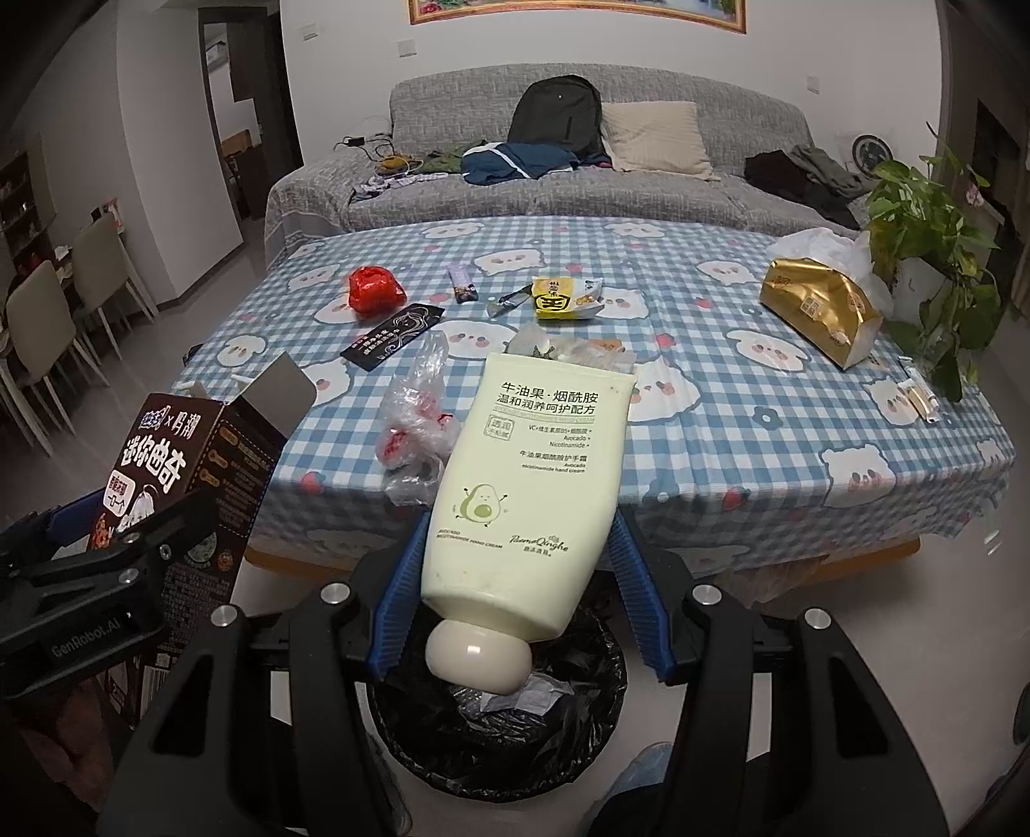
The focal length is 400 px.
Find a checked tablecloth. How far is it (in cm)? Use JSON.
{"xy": [709, 360], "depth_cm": 37.6}
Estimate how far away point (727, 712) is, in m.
0.043
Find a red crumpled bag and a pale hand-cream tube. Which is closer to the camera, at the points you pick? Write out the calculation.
Red crumpled bag: pixel (374, 289), depth ≈ 42.4 cm
Pale hand-cream tube: pixel (527, 475), depth ≈ 12.2 cm
Comparison: 12.2 < 42.4
Closer: pale hand-cream tube
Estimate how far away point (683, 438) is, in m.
0.309
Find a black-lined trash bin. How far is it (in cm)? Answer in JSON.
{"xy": [502, 728], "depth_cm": 48.9}
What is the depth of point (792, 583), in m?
0.453
